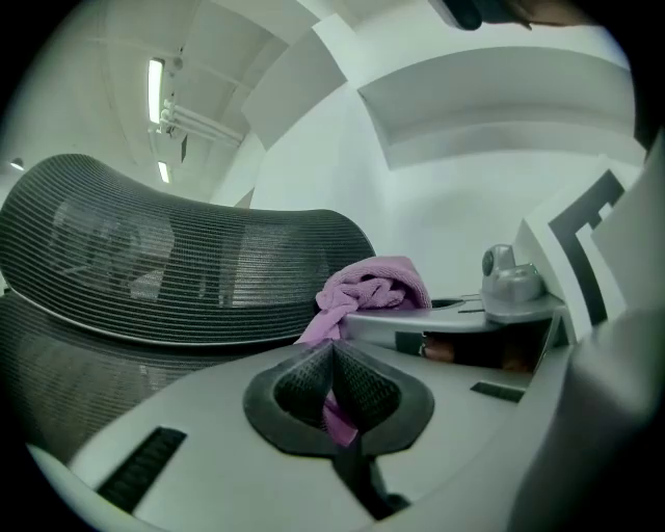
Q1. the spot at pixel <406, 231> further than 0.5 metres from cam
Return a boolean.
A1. False

